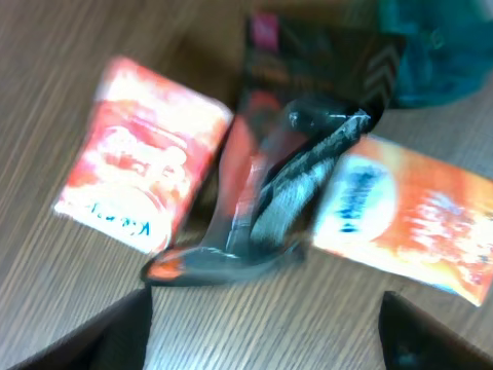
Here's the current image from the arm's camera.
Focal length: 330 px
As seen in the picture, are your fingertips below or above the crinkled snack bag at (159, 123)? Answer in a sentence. In the picture, the fingertips are below the crinkled snack bag at (159, 123).
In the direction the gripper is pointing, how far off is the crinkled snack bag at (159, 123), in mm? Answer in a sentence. For the fingertips to be even with the crinkled snack bag at (159, 123), the arm must advance 66 mm.
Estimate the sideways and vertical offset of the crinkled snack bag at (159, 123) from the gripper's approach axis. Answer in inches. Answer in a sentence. To center the crinkled snack bag at (159, 123) on the tool axis, the gripper moves 1.8 in left and 1.4 in up.
